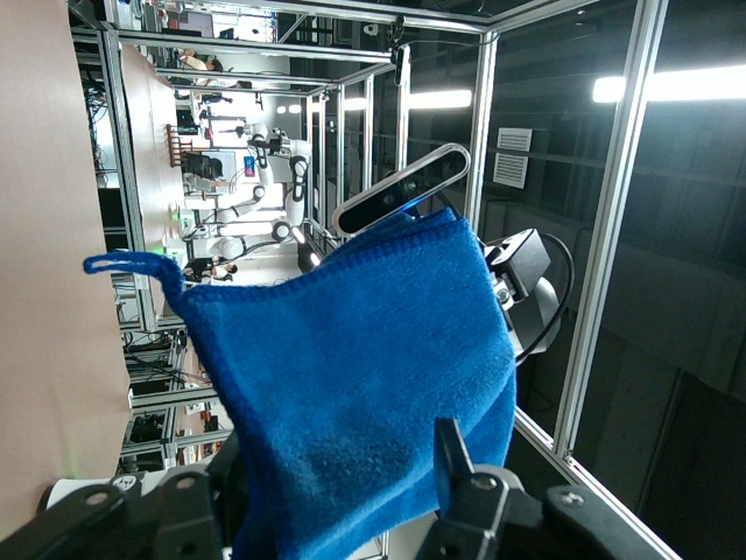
[request] distance left right from fingers to the blue cloth seen at (335, 366) in mm? No need to be exact.
[reply] left: 3 mm
